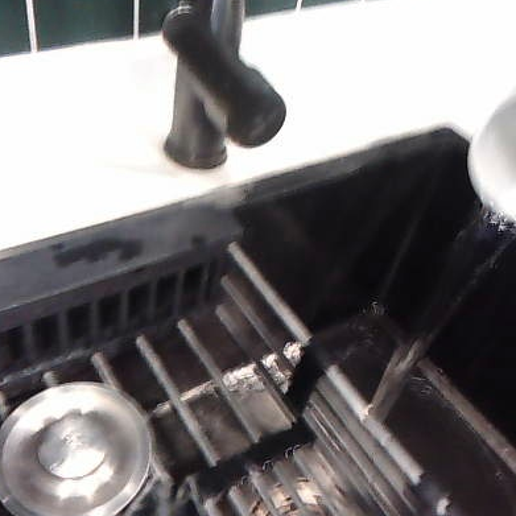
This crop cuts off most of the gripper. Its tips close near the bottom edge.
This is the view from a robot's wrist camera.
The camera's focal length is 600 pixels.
1. Tell me if the tool tip is pointed at the faucet located at x=225, y=100 with no more than 2cm of miss. Answer yes or no.
Yes.
2. Project the fingertip-to-faucet located at x=225, y=100 vector onto the approach axis: how long is it? Tell me briefly.
Approximately 28.4cm.
3. left or right to line up w/ the round steel strainer lid? Tell me briefly.
My answer: left.
